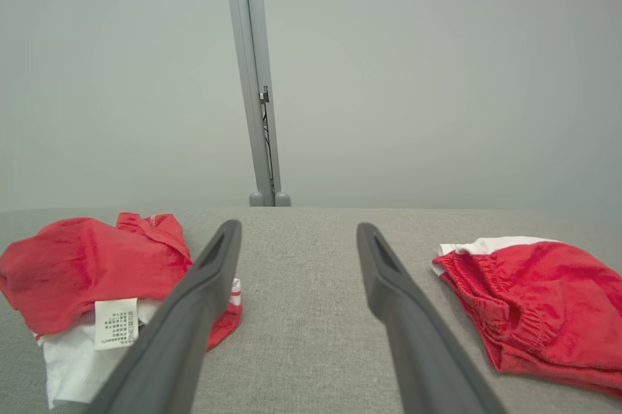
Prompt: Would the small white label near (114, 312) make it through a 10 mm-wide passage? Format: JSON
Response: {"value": false}

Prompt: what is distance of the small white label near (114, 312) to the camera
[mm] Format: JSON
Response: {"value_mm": 187}

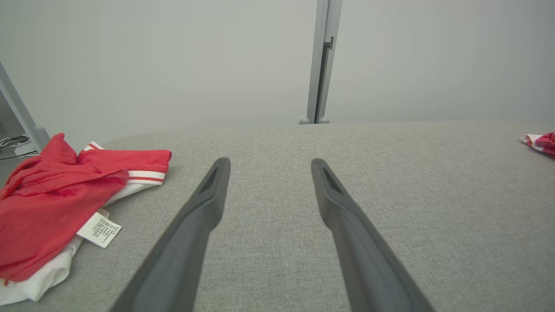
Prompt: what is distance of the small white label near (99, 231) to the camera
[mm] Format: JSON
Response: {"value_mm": 210}

